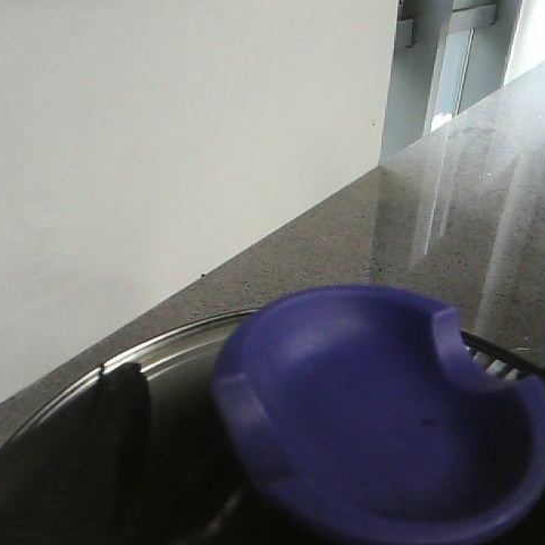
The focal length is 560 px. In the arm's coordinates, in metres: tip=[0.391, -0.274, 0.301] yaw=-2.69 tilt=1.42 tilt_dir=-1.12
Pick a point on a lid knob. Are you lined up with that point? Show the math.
Lid knob: pixel (384, 414)
Going straight down, the gripper lands at: (331, 408)
Gap right in the picture: about 0.011 m
Gap up in the picture: about -0.003 m
Picture right, in the arm's axes = (cos(yaw), sin(yaw)) = (cos(-2.69), sin(-2.69)) = (-0.900, -0.436)
Picture up, in the arm's axes = (-sin(yaw), cos(yaw)) = (0.436, -0.900)
Move = gap right * picture right + gap up * picture up = 0.011 * (-0.900, -0.436) + (-0.003) * (0.436, -0.900) = (-0.011, -0.002) m
New position = tip + move = (0.391, -0.274) + (-0.011, -0.002) = (0.380, -0.276) m
Length of the move = sqrt((-0.011)^2 + (-0.002)^2) = 0.011 m
Lined up (within 0.02 m)? 0.011 < 0.02, so yes
